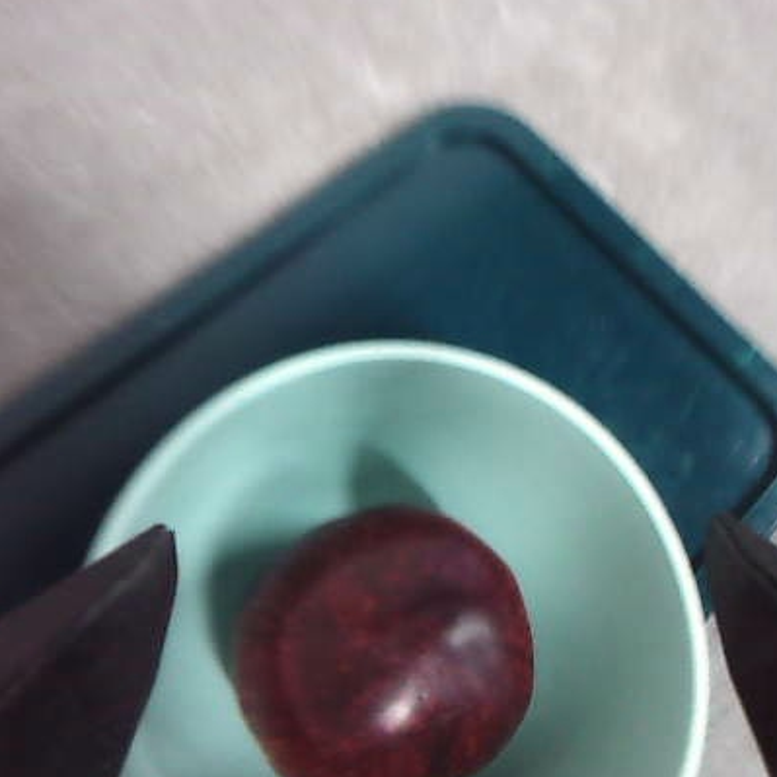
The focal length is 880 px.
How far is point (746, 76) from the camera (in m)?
0.327
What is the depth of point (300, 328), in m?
0.248
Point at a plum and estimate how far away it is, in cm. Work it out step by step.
Location: (386, 653)
Opposite edges: (238, 651), (532, 651)
Span in pixels = 532 − 238 = 294 px
Real span ≈ 6.1 cm
Distance = focal length × real span / span in pixels = 880 × 6.1 / 294 = 18.3 cm
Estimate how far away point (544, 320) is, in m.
0.265
